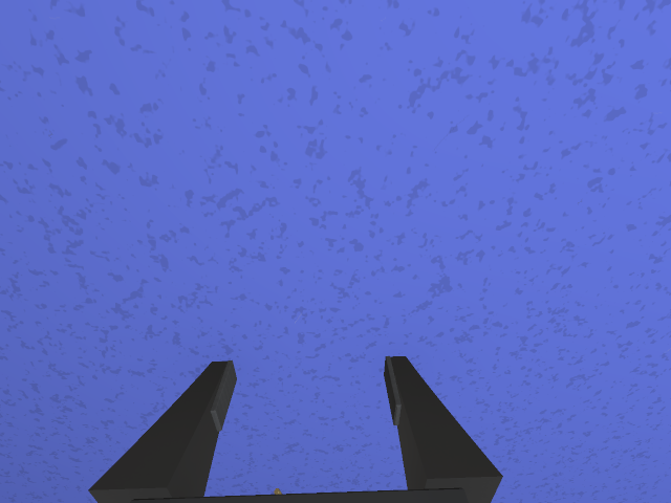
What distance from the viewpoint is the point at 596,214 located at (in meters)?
0.104

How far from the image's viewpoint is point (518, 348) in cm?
13.2

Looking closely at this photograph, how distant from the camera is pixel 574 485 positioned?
190 mm

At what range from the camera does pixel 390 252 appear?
10.8cm

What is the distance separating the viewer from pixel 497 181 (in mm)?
97

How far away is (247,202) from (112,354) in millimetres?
92

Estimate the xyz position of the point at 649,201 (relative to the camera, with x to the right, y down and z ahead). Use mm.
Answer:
(104, -16, 102)

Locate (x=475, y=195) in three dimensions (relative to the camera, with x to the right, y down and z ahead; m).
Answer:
(0.045, -0.018, 0.099)

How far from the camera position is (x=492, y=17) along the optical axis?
0.077 m

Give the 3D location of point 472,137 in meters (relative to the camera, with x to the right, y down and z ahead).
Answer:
(0.040, -0.033, 0.091)

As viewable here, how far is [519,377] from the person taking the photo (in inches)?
5.56

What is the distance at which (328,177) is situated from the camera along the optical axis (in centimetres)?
9.5

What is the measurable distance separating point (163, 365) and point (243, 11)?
13.1 centimetres

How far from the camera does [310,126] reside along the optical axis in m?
0.088
